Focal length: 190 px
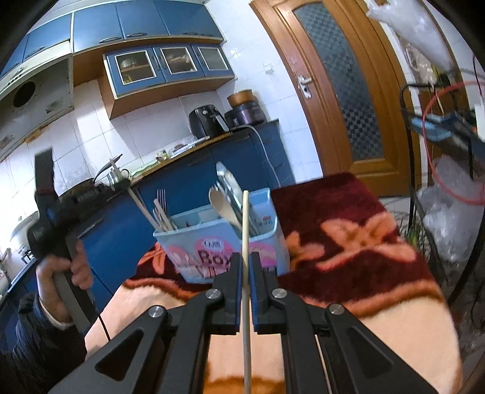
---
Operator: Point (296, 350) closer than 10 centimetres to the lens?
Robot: yes
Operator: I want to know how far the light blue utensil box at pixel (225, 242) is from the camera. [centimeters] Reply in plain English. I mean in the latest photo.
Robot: Around 23.5 centimetres.
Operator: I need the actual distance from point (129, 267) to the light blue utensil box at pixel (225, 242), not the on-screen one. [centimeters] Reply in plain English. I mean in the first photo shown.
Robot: It's about 70.7 centimetres.
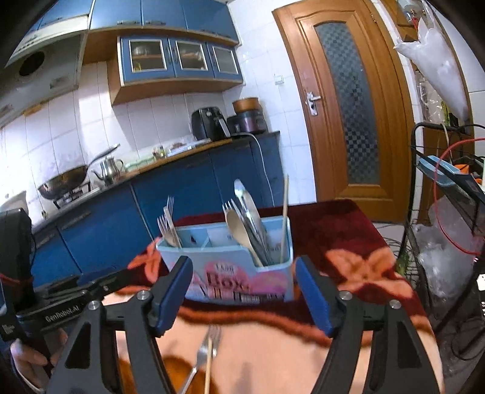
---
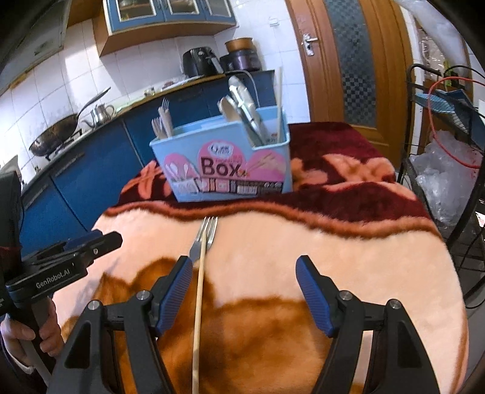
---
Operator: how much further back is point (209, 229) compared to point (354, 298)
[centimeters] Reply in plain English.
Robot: It's 15.1 centimetres deeper.
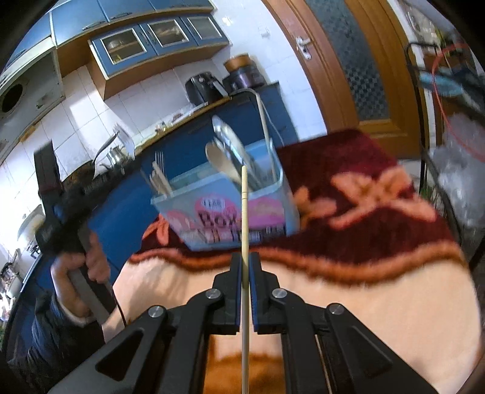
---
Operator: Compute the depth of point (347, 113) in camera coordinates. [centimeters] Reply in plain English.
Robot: About 103.6 centimetres.
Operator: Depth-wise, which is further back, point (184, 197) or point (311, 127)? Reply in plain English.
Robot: point (311, 127)
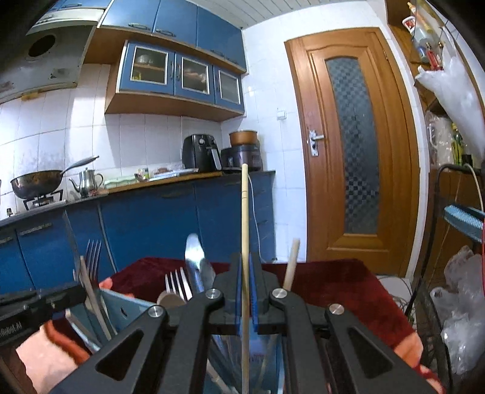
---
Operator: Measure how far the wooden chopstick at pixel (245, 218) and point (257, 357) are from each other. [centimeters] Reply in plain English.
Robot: About 11.5 centimetres.
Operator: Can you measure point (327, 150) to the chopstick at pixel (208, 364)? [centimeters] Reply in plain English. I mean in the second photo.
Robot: That's roughly 139.3 centimetres.
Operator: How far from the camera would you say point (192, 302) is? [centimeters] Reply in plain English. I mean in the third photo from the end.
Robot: I'd estimate 15.2 centimetres.
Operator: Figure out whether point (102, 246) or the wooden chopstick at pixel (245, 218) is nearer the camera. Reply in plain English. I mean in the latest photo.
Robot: The wooden chopstick at pixel (245, 218) is closer.
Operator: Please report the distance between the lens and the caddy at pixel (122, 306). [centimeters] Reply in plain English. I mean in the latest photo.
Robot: 14.0 centimetres or so.
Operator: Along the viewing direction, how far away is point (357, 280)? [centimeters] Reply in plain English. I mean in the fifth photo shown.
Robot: Approximately 27.6 centimetres.
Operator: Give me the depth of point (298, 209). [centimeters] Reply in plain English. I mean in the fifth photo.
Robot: Depth: 141.4 centimetres.
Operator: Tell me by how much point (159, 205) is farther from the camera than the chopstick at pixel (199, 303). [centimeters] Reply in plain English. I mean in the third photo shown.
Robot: Estimated 14.3 centimetres.
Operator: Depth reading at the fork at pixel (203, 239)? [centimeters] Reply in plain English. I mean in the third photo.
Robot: Roughly 20.5 centimetres.
